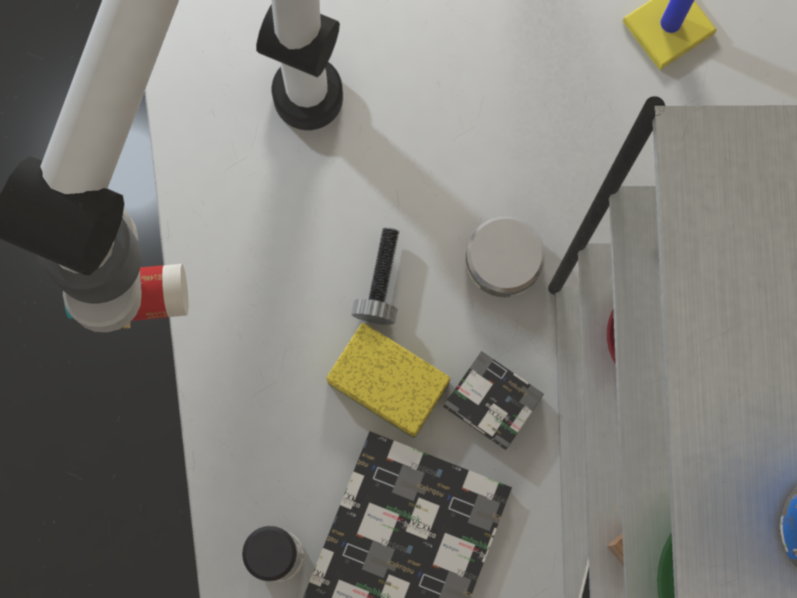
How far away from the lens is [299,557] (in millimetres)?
1402

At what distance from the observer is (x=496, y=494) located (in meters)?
1.490

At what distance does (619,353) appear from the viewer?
1.126 m

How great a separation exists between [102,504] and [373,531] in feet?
3.029

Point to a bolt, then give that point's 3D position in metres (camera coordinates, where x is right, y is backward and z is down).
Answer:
[380,284], at (-0.020, -1.517, -0.016)

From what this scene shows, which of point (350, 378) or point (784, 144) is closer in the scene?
point (784, 144)

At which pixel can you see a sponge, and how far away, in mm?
[387,380], 1497 mm

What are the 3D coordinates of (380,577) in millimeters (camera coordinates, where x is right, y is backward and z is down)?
(-19, -1472, 291)

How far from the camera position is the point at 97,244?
94.4 centimetres

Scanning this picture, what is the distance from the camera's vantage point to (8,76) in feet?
7.957

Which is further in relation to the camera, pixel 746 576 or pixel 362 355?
pixel 362 355

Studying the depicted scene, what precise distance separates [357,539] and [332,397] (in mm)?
156

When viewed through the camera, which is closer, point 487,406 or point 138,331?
point 487,406

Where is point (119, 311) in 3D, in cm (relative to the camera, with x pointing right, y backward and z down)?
(-21.1, -106.3, 1.0)

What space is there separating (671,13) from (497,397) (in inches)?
18.31

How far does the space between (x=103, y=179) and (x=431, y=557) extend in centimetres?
68.4

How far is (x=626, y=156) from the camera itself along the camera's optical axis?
105.4 centimetres

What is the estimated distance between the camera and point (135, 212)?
2.378 meters

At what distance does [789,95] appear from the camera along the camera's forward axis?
159.7 cm
